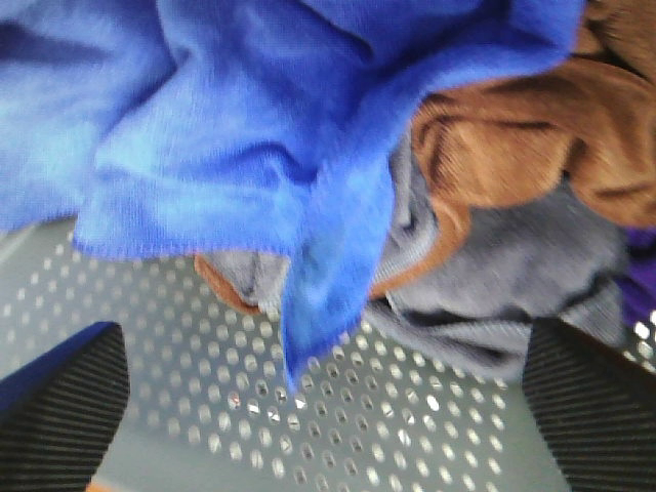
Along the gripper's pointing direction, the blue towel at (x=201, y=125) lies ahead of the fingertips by 2.9 inches.
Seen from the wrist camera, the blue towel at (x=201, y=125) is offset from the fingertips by 1.6 inches to the left.
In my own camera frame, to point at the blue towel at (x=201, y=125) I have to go up.
